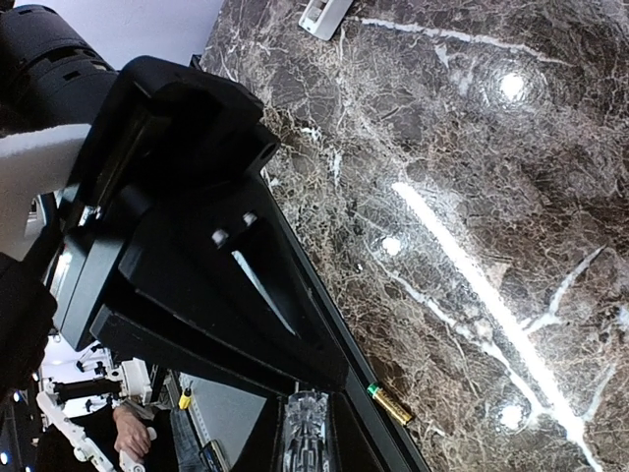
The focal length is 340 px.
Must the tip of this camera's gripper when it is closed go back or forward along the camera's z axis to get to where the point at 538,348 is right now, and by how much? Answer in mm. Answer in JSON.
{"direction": "forward", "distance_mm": 54}

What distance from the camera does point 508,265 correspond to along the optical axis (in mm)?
164

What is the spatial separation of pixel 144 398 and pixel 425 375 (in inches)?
35.32

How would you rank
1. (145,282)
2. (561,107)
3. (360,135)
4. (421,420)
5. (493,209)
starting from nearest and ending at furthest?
(145,282), (561,107), (493,209), (421,420), (360,135)

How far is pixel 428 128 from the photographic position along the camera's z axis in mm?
204

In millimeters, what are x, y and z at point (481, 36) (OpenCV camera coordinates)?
(109, -124, 165)

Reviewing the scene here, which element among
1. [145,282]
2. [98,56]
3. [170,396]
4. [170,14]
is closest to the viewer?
[145,282]

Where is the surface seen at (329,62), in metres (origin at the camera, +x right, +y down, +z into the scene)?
(0.022, -0.156, 0.275)

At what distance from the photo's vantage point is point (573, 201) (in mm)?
134

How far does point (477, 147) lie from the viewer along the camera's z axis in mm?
177

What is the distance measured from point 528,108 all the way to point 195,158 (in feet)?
0.56

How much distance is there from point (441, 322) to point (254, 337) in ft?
0.50

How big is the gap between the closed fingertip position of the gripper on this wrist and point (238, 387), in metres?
0.02

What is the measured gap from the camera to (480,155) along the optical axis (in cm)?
17.6

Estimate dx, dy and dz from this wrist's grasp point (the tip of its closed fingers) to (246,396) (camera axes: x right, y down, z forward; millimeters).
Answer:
(-78, 159, 314)

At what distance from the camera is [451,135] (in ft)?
0.62

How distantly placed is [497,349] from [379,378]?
0.10 m

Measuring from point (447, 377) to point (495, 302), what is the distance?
0.200 ft

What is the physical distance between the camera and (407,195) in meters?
0.22

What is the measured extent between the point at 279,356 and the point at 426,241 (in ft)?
0.49

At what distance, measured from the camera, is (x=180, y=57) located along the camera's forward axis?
568 millimetres

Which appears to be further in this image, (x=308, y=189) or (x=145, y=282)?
(x=308, y=189)

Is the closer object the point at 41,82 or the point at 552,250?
the point at 41,82

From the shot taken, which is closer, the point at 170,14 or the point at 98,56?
the point at 98,56

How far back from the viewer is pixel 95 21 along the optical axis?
0.43 metres

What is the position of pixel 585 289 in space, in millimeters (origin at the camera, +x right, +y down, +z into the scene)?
(142, 27, 129)

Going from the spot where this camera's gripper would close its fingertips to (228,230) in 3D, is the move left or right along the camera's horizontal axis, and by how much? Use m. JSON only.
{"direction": "left", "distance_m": 0.024}
